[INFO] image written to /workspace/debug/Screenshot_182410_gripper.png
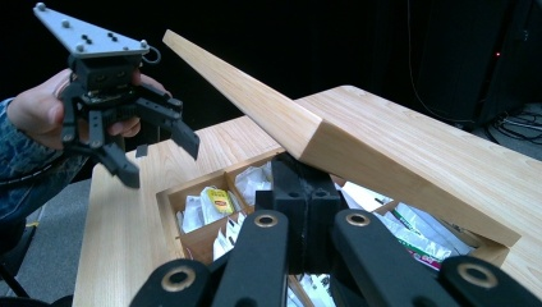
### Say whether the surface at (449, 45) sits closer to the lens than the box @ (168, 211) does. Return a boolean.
False

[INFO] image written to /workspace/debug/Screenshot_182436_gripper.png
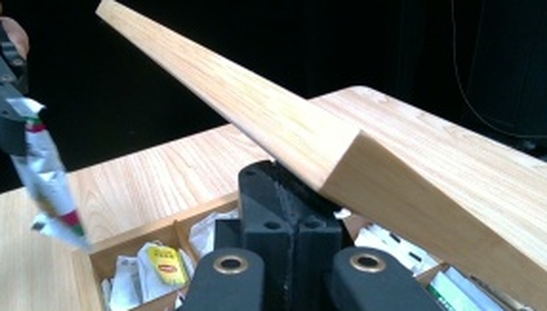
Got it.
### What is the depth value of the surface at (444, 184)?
18.1 inches.

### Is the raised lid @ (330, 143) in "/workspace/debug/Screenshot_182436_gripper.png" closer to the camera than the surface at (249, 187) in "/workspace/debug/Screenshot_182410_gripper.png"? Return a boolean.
True

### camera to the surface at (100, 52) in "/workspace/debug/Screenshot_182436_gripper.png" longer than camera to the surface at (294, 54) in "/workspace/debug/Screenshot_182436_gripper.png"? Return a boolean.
False

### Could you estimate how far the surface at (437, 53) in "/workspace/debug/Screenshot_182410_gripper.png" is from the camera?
54.8 inches.

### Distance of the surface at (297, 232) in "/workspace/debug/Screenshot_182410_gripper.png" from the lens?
3.1 inches.

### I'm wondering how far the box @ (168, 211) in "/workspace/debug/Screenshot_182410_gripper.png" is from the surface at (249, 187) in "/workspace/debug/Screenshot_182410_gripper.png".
3.5 inches.

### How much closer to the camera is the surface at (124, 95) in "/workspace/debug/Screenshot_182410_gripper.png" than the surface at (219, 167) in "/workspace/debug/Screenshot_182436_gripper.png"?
9.9 inches.

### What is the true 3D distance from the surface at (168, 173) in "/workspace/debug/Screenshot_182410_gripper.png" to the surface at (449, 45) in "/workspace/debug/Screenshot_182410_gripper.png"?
58.2 inches.

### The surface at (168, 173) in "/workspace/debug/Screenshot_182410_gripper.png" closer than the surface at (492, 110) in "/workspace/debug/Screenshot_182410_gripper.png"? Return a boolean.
True

